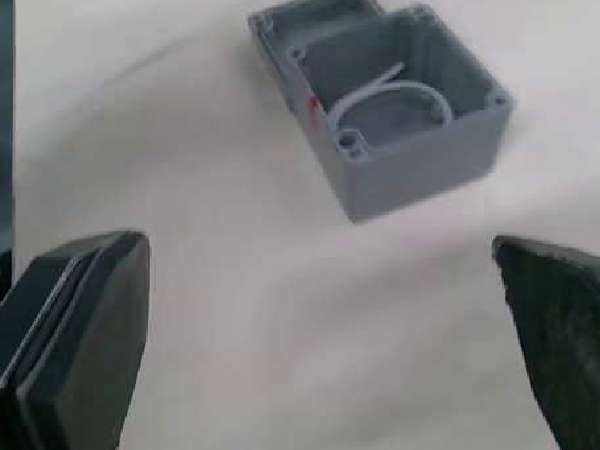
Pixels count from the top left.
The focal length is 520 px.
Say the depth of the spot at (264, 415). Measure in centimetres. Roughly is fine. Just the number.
18
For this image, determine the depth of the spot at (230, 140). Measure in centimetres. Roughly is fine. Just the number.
26
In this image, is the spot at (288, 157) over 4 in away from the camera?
yes
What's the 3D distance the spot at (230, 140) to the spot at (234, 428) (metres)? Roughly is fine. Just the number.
0.14
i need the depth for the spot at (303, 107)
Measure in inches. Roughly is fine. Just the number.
10
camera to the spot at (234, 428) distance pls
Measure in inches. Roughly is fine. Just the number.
7
